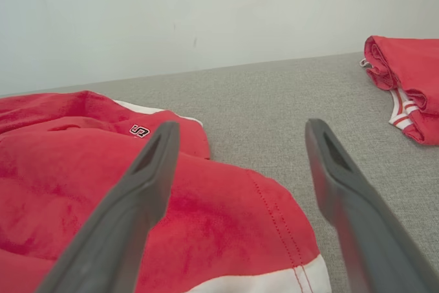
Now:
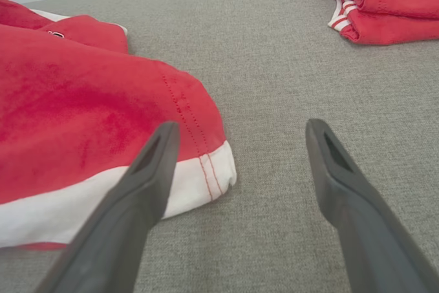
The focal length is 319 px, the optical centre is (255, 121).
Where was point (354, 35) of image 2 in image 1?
[418, 136]
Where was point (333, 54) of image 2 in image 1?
[400, 154]
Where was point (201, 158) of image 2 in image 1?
[295, 270]
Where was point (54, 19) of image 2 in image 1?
[135, 110]
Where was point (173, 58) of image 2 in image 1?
[247, 154]
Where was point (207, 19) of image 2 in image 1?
[272, 111]
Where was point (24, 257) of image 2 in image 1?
out of view
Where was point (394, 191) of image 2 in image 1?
out of view
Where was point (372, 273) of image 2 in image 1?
on the gripper
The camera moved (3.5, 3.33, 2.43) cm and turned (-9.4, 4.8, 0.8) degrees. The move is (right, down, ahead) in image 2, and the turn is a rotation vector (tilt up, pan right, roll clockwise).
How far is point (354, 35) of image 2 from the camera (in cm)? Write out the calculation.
Match in image 1: (418, 136)
Lens distortion: small
Without the rotation = (418, 136) rotated by (9.4, -4.8, -0.8) degrees = (386, 82)
Shift in y = 82 − 35 = 47 px
Pixels from centre = 82 − 121 = -39 px
Depth = (focal length × move down − pixels from centre × move ahead) ÷ shift = (319 × 3.33 − (-39) × 2.43) ÷ 47 = (1062.27 − (-94.77)) ÷ 47 = 1157.04 ÷ 47 = 24.6 cm
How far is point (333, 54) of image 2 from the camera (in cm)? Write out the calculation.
Match in image 1: (400, 154)
Lens distortion: small
Without the rotation = (400, 154) rotated by (9.4, -4.8, -0.8) degrees = (369, 99)
Shift in y = 99 − 54 = 45 px
Pixels from centre = 99 − 121 = -22 px
Depth = (focal length × move down − pixels from centre × move ahead) ÷ shift = (319 × 3.33 − (-22) × 2.43) ÷ 45 = (1062.27 − (-53.46)) ÷ 45 = 1115.73 ÷ 45 = 24.8 cm
